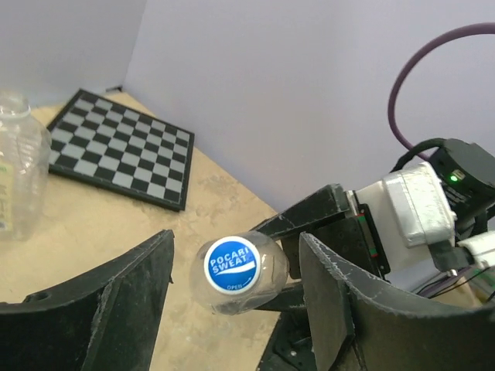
Question: If the camera faces along -z, as in OpenGL, which would have the larger z coordinate, the round blue-topped cap @ (x=233, y=264) or the small bottle @ (x=25, y=138)?
Answer: the round blue-topped cap

Question: Assuming the small bottle @ (x=25, y=138) and the round blue-topped cap @ (x=233, y=264) were identical in real size, which would cover fewer pixels, the round blue-topped cap @ (x=233, y=264) or the small bottle @ (x=25, y=138)?
Answer: the small bottle

Question: Rejecting the object shown higher in the frame, which of the small bottle @ (x=25, y=138) or the round blue-topped cap @ (x=233, y=264) would be chosen?
Answer: the round blue-topped cap

Question: Of the right or left border of the picture, which does the small bottle @ (x=25, y=138) sit nearer to?
Answer: left

Question: Explaining to a person looking back at the camera: is the small bottle @ (x=25, y=138) on their right or left relative to the round blue-topped cap @ (x=233, y=264)?
Answer: right

Question: If you index the photo as a matrix with rows counted from the top, does the small bottle @ (x=25, y=138) sit in a later row than the round blue-topped cap @ (x=233, y=264)?
Answer: no

